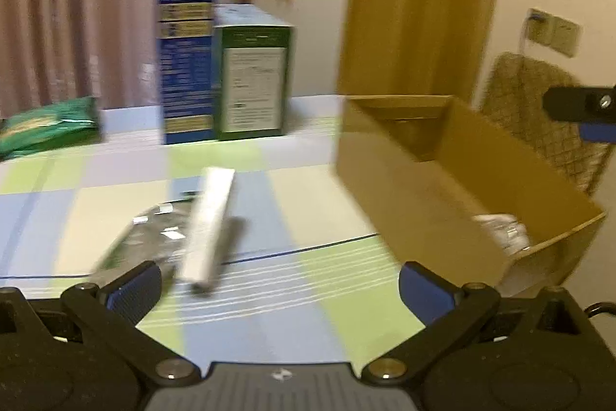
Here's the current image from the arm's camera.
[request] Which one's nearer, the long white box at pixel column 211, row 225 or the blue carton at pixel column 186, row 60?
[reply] the long white box
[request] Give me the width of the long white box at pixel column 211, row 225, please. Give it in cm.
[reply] roughly 3.6 centimetres
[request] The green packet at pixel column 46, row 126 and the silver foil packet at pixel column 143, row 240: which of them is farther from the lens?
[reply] the green packet
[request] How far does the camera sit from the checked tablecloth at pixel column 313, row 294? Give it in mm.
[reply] roughly 373 millimetres
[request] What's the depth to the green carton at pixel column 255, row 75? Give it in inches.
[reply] roughly 22.7 inches
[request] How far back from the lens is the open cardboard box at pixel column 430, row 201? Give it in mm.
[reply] roughly 338 millimetres
